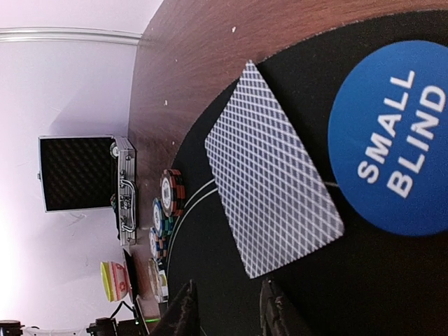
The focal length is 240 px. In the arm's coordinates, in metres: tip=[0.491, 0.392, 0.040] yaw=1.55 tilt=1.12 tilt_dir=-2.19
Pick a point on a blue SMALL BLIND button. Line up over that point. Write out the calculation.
Blue SMALL BLIND button: pixel (392, 136)
Going straight down, the gripper lands at: (260, 285)
Error right in the picture ≈ 0.064 m
Error up in the picture ≈ 0.056 m
Picture right, in the arm's axes = (cos(yaw), sin(yaw)) = (cos(1.55), sin(1.55)) = (0.021, 1.000)
Picture up, in the arm's axes = (-sin(yaw), cos(yaw)) = (-1.000, 0.021)
Move = error right × picture right + error up × picture up = 0.064 × (0.021, 1.000) + 0.056 × (-1.000, 0.021) = (-0.055, 0.065) m
New position = tip + move = (0.491, 0.392) + (-0.055, 0.065) = (0.436, 0.457) m
Length of the move = √((-0.055)² + 0.065²) = 0.085 m
Lined up already (within 0.02 m)? 0.085 ≥ 0.02, so no
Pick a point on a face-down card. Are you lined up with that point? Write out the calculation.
Face-down card: pixel (273, 178)
Going straight down, the gripper lands at: (260, 285)
Error right in the picture ≈ 0.014 m
Error up in the picture ≈ 0.049 m
Picture right, in the arm's axes = (cos(yaw), sin(yaw)) = (cos(1.55), sin(1.55)) = (0.021, 1.000)
Picture up, in the arm's axes = (-sin(yaw), cos(yaw)) = (-1.000, 0.021)
Move = error right × picture right + error up × picture up = 0.014 × (0.021, 1.000) + 0.049 × (-1.000, 0.021) = (-0.049, 0.015) m
New position = tip + move = (0.491, 0.392) + (-0.049, 0.015) = (0.442, 0.407) m
Length of the move = √((-0.049)² + 0.015²) = 0.051 m
Lined up (within 0.02 m)? 0.051 ≥ 0.02, so no
